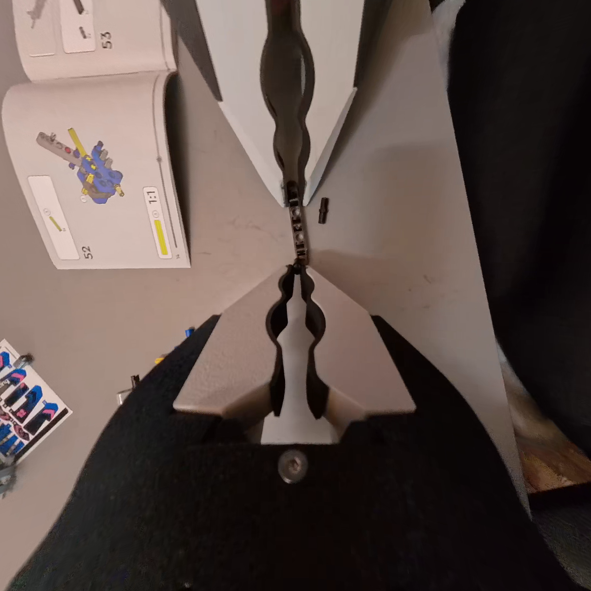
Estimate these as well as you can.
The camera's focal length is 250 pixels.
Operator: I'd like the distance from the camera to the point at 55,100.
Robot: 6.0 in
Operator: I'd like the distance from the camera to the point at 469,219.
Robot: 6.2 in
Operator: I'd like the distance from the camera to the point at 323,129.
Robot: 4.9 in
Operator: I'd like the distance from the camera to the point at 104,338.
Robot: 7.5 in
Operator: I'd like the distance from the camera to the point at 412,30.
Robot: 5.8 in
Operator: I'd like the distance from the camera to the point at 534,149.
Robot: 6.1 in
